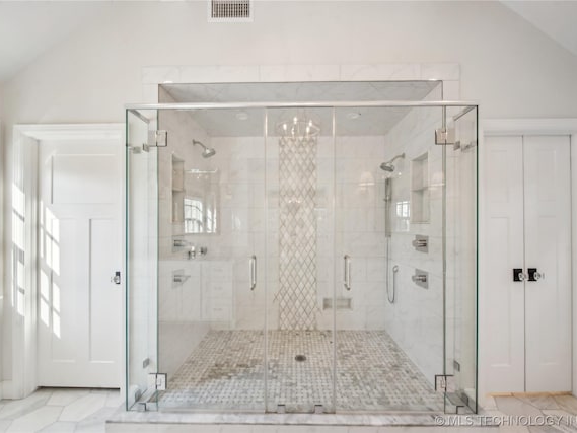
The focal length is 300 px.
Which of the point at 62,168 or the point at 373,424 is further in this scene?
the point at 62,168

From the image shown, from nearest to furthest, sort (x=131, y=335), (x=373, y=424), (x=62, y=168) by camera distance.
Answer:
(x=373, y=424) < (x=131, y=335) < (x=62, y=168)

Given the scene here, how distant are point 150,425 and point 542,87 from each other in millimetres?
3456

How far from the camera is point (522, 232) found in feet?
7.43

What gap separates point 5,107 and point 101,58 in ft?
2.82

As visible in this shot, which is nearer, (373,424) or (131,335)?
(373,424)

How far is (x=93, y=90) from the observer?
2289mm

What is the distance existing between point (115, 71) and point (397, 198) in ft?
7.37

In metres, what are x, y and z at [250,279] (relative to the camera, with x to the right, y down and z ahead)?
(-0.24, 0.41, 1.96)

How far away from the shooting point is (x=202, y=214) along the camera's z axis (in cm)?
202

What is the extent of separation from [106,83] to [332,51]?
169cm

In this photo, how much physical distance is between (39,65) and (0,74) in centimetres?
27

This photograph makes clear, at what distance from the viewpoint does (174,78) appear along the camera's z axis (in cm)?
223

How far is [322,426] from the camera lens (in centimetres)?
176

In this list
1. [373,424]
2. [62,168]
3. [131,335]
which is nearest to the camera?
[373,424]

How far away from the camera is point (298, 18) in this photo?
2179mm

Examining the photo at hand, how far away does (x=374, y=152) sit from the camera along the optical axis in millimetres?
1910

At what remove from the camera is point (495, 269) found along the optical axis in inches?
89.4

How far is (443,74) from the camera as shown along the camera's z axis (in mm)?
2128

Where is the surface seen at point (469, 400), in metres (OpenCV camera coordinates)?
(1.15, 1.17, 1.89)

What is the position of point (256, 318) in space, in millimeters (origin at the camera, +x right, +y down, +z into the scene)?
(-211, 669, 1963)

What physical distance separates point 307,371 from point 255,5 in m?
2.57
